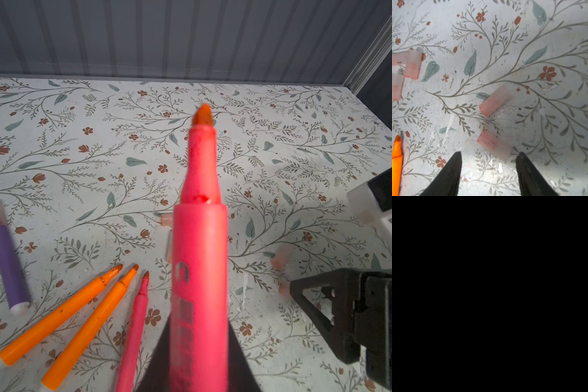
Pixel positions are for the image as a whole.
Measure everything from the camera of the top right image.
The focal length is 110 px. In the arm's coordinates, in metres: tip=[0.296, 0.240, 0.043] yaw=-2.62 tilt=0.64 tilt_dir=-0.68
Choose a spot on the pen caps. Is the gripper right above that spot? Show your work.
Pen caps: at (495, 101)
Going straight down, the gripper lands at: (495, 146)
Offset right in the image ~ 0.001 m
Offset up in the image ~ 0.048 m
Image right, in the arm's axes = (cos(yaw), sin(yaw)) = (cos(-2.62), sin(-2.62)) = (-0.867, -0.498)
Image up, in the arm's axes = (-sin(yaw), cos(yaw)) = (0.498, -0.867)
Move = offset right * image right + offset up * image up = 0.001 * (-0.867, -0.498) + 0.048 * (0.498, -0.867) = (0.023, -0.042) m
Target = tip + move = (0.296, 0.240) + (0.023, -0.042) = (0.319, 0.198) m
Length of the move = sqrt(0.023**2 + (-0.042)**2) = 0.048 m
Lined up (within 0.02 m)? 0.048 >= 0.02, so no
